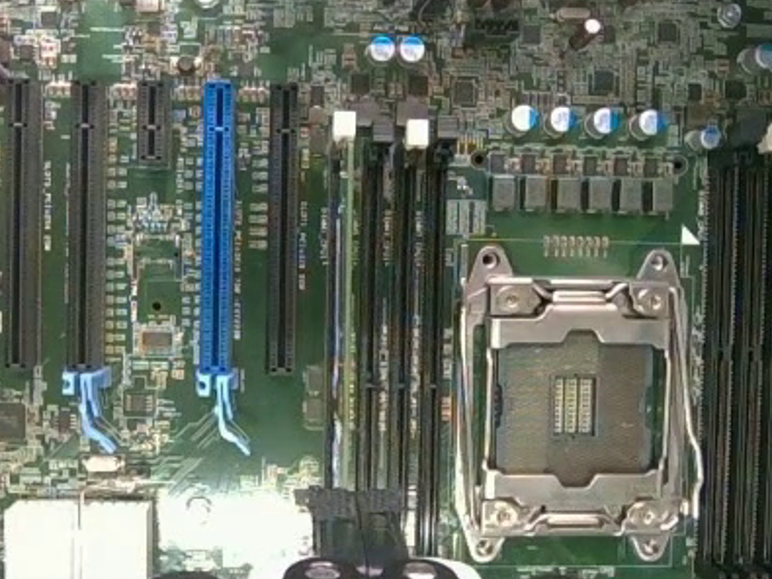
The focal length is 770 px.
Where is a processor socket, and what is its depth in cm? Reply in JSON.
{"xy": [573, 441], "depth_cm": 25.1}
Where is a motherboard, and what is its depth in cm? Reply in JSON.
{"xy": [430, 233], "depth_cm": 24.9}
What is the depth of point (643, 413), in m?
0.252
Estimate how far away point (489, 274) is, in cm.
25.1
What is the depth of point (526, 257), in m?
0.252
